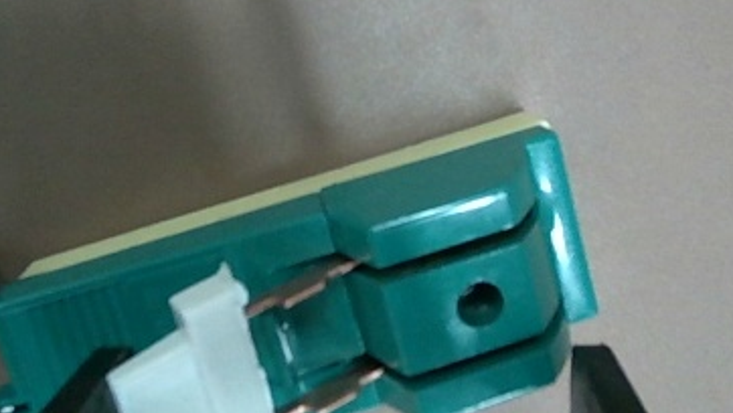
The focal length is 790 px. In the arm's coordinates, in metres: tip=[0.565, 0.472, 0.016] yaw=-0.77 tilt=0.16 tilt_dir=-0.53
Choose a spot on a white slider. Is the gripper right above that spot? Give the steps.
White slider: pixel (203, 393)
Where the gripper would land: (354, 379)
Error right in the image ≈ -0.029 m
Error up in the image ≈ 0.011 m
Image right, in the arm's axes = (cos(yaw), sin(yaw)) = (cos(-0.77), sin(-0.77)) = (0.718, -0.696)
Image up, in the arm's axes = (-sin(yaw), cos(yaw)) = (0.696, 0.718)
Move = error right × image right + error up × image up = -0.029 × (0.718, -0.696) + 0.011 × (0.696, 0.718) = (-0.013, 0.028) m
Goal = tip + move = (0.565, 0.472) + (-0.013, 0.028) = (0.552, 0.500) m
Distance to move = √((-0.013)² + 0.028²) = 0.031 m
Lined up (within 0.02 m)? 0.031 ≥ 0.02, so no
